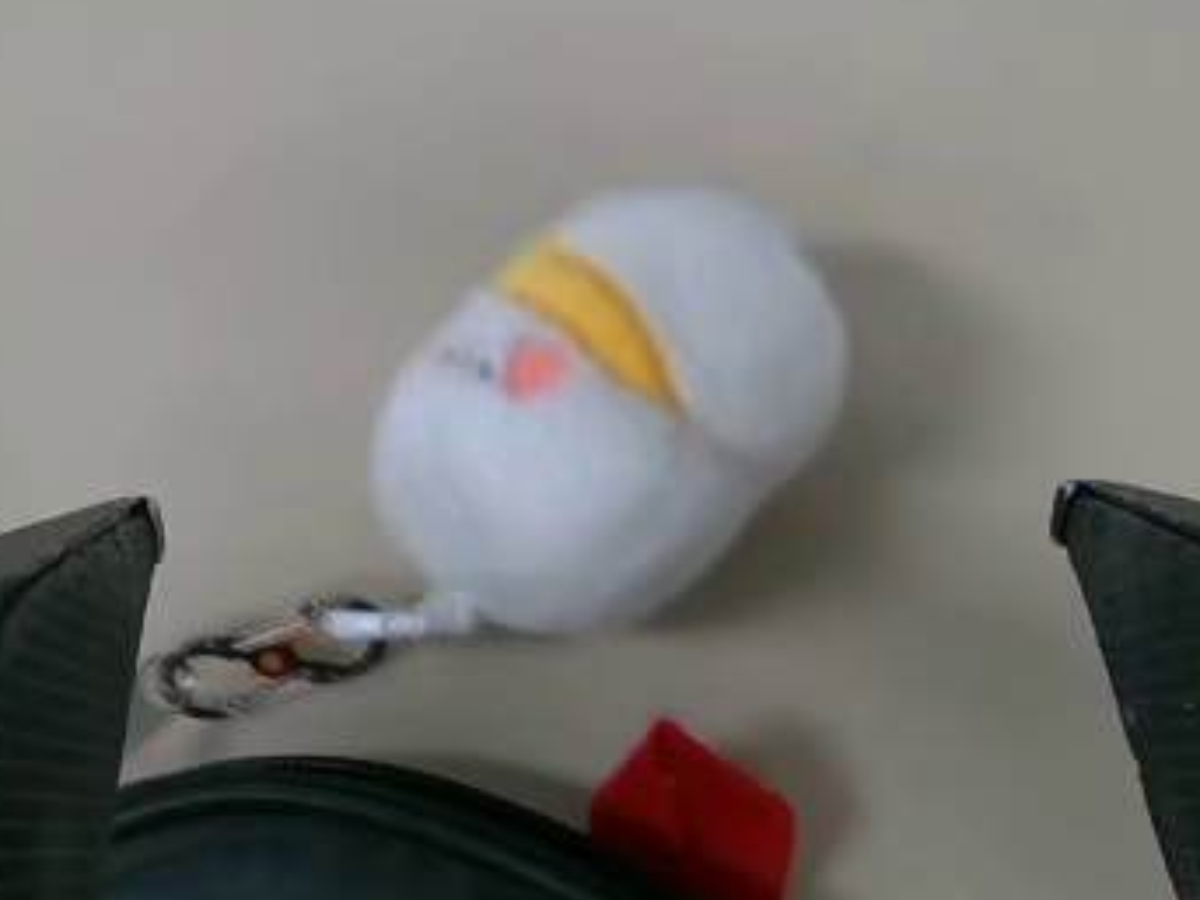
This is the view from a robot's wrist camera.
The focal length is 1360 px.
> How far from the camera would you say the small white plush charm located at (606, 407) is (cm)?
Estimated at 16.4 centimetres.
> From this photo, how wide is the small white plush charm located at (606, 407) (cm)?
Something like 4.5 centimetres.
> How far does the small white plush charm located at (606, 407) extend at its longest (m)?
Somewhere around 0.064 metres.
